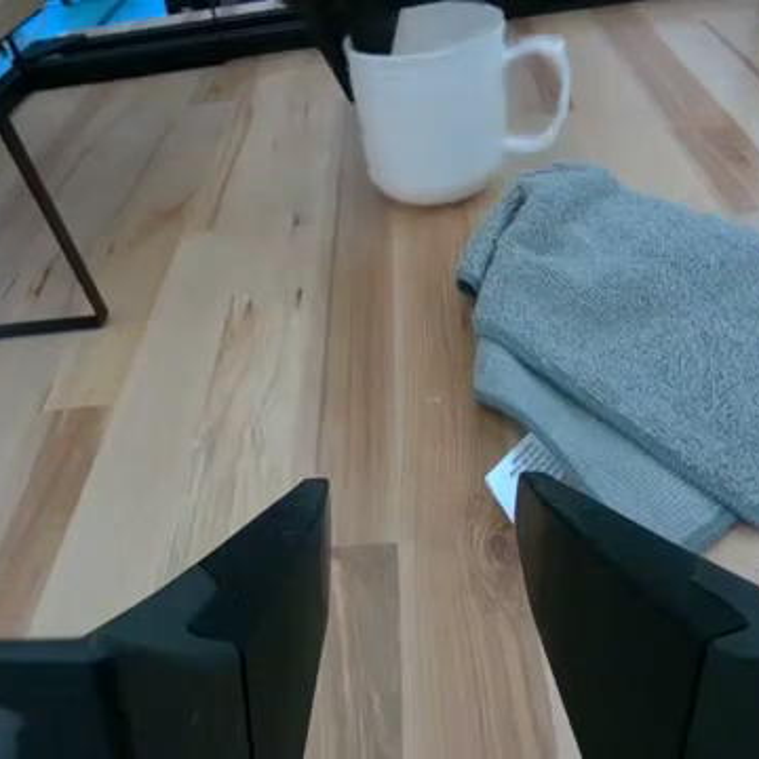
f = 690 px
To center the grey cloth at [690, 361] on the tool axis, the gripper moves 12.5 cm right and 2.9 cm down.
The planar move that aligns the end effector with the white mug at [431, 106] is 2.6 cm right and 7.1 cm up.
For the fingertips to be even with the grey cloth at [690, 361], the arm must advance 16.7 cm.
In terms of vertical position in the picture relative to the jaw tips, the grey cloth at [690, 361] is further up.
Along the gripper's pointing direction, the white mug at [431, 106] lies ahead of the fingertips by 27.6 cm.
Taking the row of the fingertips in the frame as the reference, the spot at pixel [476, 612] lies below it.
